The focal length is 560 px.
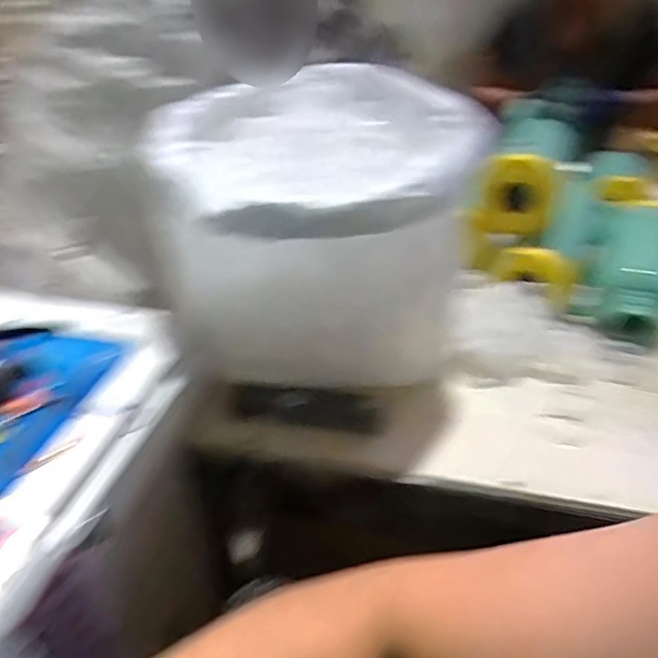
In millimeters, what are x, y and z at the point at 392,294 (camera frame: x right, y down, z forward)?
(78, -42, 677)

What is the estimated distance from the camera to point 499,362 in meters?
0.881

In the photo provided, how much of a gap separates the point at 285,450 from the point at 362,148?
15.70 inches

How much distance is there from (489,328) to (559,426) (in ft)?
0.620

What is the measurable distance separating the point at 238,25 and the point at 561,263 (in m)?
0.717

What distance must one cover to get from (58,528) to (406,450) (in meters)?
0.452

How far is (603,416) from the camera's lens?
799 millimetres

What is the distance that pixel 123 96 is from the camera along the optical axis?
33.71 inches

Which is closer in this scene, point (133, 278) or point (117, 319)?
point (117, 319)

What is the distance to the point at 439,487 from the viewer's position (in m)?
0.686

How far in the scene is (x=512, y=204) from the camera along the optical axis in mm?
1017

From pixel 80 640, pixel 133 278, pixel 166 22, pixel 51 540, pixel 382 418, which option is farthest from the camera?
pixel 133 278

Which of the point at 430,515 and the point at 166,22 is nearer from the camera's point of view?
the point at 430,515

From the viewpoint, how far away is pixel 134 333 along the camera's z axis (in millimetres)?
730

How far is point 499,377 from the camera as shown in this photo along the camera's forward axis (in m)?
0.877

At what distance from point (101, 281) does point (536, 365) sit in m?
0.771

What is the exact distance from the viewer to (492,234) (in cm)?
100.6

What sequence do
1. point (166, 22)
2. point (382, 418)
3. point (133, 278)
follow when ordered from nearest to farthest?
point (382, 418), point (166, 22), point (133, 278)

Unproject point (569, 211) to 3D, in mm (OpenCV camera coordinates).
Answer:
(470, -230, 1090)

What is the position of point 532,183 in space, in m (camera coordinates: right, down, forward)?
(0.400, -0.287, 1.097)

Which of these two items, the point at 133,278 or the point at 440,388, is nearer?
the point at 440,388

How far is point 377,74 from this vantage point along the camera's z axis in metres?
0.741

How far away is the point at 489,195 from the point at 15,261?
0.874 m
